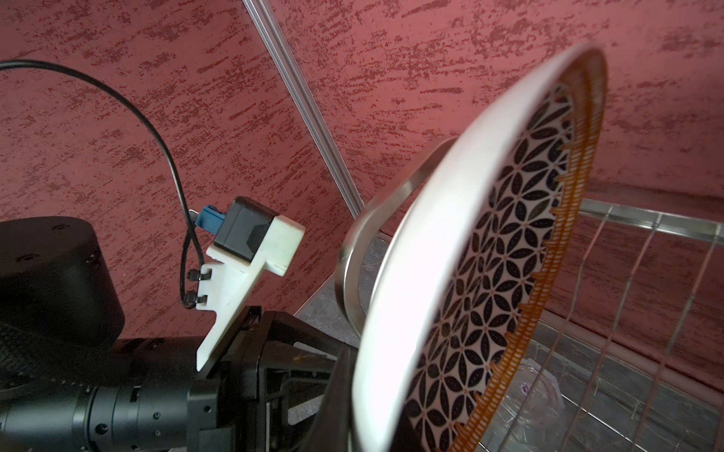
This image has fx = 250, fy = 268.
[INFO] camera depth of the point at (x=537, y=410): 26.8 centimeters
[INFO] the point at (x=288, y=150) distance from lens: 61.7 centimeters
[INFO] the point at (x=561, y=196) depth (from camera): 16.5 centimeters
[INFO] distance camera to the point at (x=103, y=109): 41.0 centimeters
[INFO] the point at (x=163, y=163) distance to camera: 47.4 centimeters
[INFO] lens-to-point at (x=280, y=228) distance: 15.2 centimeters
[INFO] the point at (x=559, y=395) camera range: 26.9 centimeters
